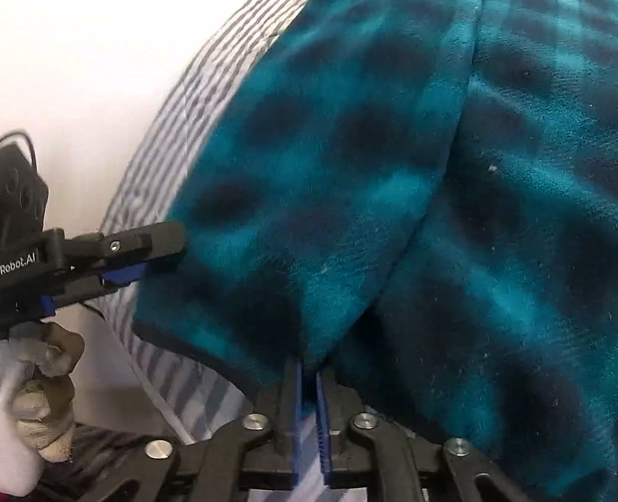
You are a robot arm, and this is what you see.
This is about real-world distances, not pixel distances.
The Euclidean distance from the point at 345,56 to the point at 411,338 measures 16.3 centimeters.
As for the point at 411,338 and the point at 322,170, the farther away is the point at 322,170.
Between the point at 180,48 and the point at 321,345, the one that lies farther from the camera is the point at 180,48.
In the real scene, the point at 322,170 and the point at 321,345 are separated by 8.3 centimeters, point to point.
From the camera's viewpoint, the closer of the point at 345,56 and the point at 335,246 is the point at 335,246.
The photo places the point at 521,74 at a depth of 11.2 centimeters.
